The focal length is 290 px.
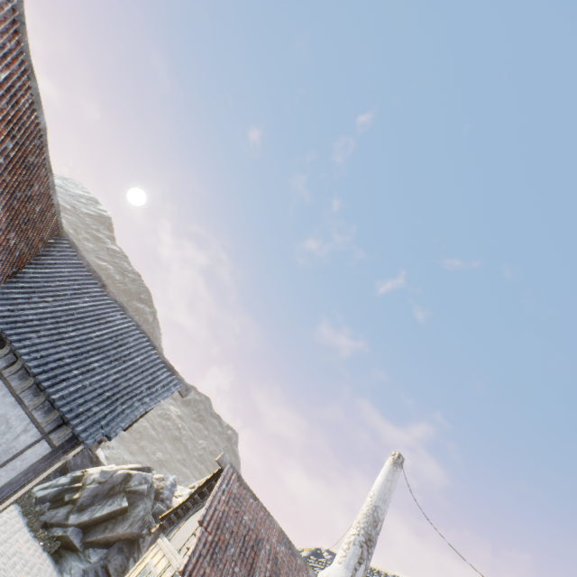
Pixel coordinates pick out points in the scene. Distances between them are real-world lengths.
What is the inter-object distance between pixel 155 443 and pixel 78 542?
203 feet

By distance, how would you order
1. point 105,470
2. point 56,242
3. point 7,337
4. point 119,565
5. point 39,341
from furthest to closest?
point 105,470 > point 119,565 > point 56,242 > point 39,341 > point 7,337

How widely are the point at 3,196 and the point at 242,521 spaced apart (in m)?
11.3

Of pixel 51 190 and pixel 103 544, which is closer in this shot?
pixel 51 190

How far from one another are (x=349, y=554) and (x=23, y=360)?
42.2ft

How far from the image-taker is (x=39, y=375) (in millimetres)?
6785

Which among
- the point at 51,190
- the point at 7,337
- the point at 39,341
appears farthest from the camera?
the point at 51,190

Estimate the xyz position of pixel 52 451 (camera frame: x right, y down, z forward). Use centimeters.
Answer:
(-565, 390, 691)

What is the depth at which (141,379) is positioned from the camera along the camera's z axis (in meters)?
9.09

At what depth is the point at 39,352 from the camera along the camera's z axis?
7.16 metres

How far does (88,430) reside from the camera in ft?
22.4

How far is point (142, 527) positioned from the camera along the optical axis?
538 inches

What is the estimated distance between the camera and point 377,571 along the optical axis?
1384cm

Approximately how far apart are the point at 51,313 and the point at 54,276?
1.61 metres

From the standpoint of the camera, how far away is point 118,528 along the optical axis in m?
13.2

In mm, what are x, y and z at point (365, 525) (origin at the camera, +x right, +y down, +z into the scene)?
(3177, 9754, 11891)

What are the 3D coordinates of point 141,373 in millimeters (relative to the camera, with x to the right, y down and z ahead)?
(-4738, 2739, 9273)

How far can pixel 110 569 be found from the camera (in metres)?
12.4

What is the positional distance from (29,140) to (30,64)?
1615 millimetres

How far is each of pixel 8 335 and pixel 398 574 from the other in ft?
59.1

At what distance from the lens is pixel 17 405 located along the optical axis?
7.01 m

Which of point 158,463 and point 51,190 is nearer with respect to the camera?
point 51,190

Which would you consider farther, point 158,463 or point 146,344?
point 158,463
